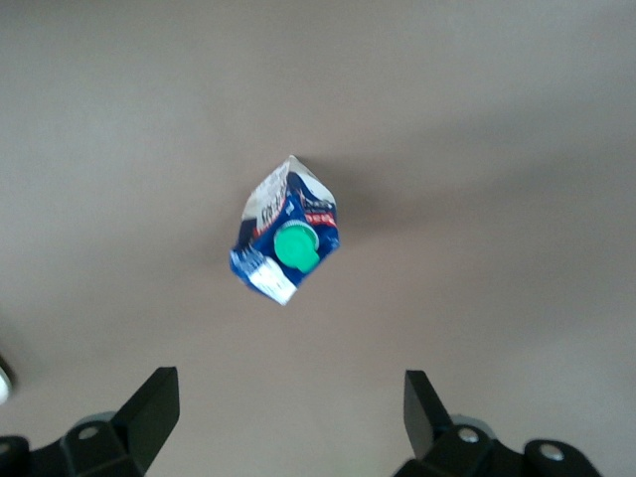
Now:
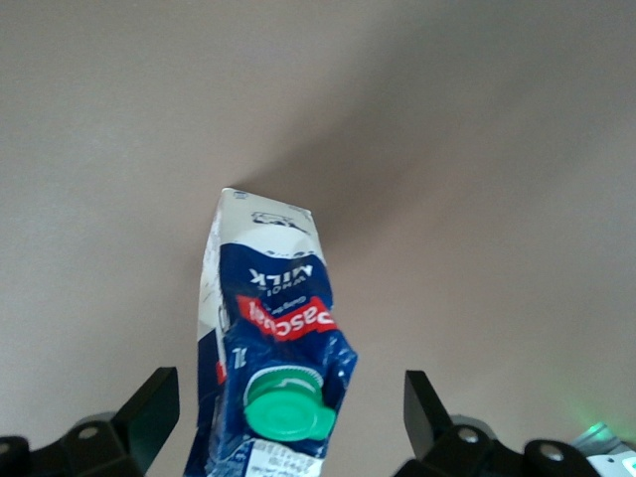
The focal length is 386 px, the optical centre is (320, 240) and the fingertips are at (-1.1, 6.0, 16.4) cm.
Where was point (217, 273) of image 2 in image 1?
[272, 189]
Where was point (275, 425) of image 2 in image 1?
[286, 250]
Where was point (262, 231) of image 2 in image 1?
[312, 180]
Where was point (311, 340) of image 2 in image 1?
[321, 227]
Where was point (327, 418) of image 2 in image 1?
[314, 259]
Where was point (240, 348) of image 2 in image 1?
[292, 204]
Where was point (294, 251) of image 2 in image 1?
[324, 198]
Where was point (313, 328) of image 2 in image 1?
[325, 223]
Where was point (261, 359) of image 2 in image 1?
[298, 216]
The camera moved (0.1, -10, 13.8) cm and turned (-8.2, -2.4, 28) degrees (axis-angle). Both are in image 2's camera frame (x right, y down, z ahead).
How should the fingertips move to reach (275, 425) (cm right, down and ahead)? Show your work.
Same point in image 1: (286, 250)
Lens distortion: small
With the camera's turn undone = (286, 250) rotated by (8.2, 2.4, -28) degrees = (297, 208)
Shift in y = 208 - 425 = -217 px
Pixels from centre = 208 - 240 = -32 px
Depth = (focal length * move down - pixels from centre * move ahead) / shift = (386 * (-10) - (-32) * 13.8) / (-217) = (-3860 - (-441.6)) / (-217) = -3418.4 / (-217) = 15.8 cm
Right of the camera = (x - centre x) * depth / focal length = (275 - 320) * 15.8 / 386 = -1.8 cm
Down from the camera = (y - centre y) * depth / focal length = (425 - 240) * 15.8 / 386 = 7.6 cm
Offset = (right, down, depth) - fingertips = (-1.8, 7.6, 15.8) - (-1.1, 6.0, 16.4) = (-0.7, 1.6, -0.6) cm
Is that point where the fingertips would close? maybe
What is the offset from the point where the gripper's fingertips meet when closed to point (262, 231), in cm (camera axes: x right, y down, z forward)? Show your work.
Same point in image 1: (312, 180)
Lens distortion: small
With the camera's turn undone = (312, 180) rotated by (8.2, 2.4, -28) degrees = (286, 131)
Shift in y = 131 - 231 = -100 px
Pixels from centre = 131 - 240 = -109 px
Depth = (focal length * move down - pixels from centre * move ahead) / shift = (386 * (-10) - (-109) * 13.8) / (-100) = (-3860 - (-1504.2)) / (-100) = -2355.8 / (-100) = 23.6 cm
Right of the camera = (x - centre x) * depth / focal length = (262 - 320) * 23.6 / 386 = -3.5 cm
Down from the camera = (y - centre y) * depth / focal length = (231 - 240) * 23.6 / 386 = -0.6 cm
Offset = (right, down, depth) - fingertips = (-3.5, -0.6, 23.6) - (-1.1, 6.0, 16.4) = (-2.4, -6.6, 7.2) cm
Is that point where the fingertips would close? no
